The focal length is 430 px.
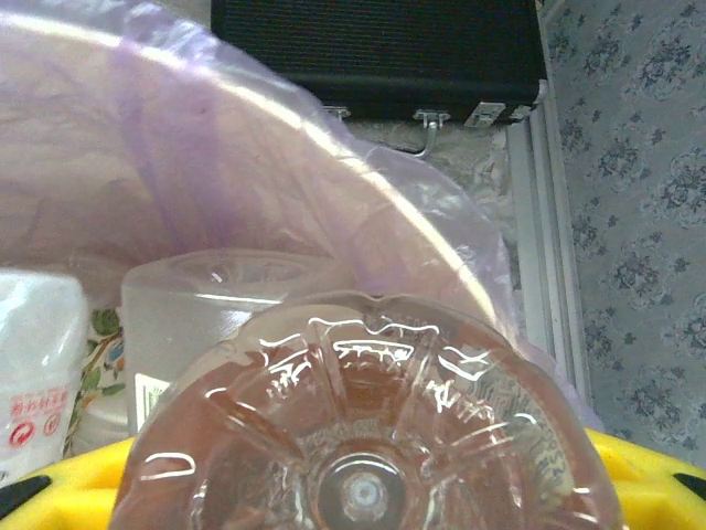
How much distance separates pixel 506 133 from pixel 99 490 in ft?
1.52

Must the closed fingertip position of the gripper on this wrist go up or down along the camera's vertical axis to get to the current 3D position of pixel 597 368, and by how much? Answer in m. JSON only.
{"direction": "down", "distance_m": 0.068}

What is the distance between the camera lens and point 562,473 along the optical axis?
62mm

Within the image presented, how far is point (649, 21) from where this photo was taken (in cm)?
38.1

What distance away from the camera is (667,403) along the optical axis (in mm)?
352

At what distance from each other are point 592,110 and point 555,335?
0.24m

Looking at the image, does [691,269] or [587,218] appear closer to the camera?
[691,269]

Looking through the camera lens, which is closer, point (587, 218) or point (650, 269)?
point (650, 269)

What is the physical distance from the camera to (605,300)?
1.395 feet

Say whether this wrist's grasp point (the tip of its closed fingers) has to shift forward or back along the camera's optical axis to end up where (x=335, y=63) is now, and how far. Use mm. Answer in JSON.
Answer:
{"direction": "forward", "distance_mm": 263}

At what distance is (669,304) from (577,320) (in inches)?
3.79

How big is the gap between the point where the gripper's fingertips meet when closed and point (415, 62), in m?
0.35

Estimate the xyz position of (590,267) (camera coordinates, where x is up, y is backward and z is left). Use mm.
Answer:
(-2, -446, -246)

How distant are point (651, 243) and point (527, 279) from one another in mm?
107

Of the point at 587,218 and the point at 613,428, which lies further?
the point at 587,218

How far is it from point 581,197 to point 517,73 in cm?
16.2

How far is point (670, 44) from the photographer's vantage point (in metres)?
0.36

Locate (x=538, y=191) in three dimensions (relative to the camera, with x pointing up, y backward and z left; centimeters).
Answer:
(7.7, -44.8, -19.2)

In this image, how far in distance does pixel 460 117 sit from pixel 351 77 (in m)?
0.12

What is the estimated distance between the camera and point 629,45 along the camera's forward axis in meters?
0.40

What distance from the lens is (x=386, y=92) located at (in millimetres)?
368

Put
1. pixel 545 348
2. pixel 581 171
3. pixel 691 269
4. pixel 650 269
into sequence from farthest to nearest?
1. pixel 581 171
2. pixel 545 348
3. pixel 650 269
4. pixel 691 269

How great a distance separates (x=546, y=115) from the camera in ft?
1.55

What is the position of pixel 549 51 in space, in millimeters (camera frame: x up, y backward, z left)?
(260, -517, -237)

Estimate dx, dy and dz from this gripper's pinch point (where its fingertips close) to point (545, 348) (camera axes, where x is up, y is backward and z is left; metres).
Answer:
(-0.045, -0.322, -0.184)

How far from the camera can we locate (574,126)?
475 mm

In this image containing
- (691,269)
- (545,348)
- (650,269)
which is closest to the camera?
(691,269)
